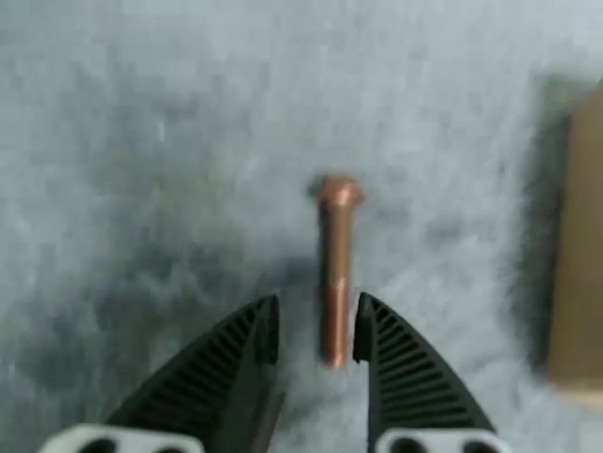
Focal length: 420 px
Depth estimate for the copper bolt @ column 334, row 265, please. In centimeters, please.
15.9 centimeters
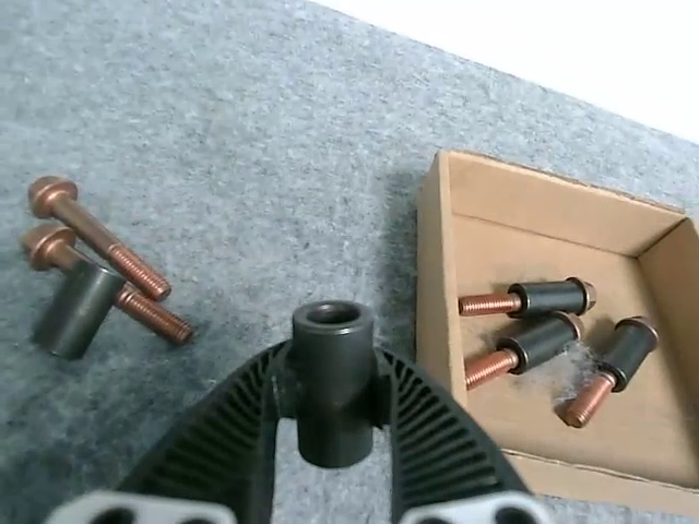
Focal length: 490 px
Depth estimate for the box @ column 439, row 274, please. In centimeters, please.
20.7 centimeters
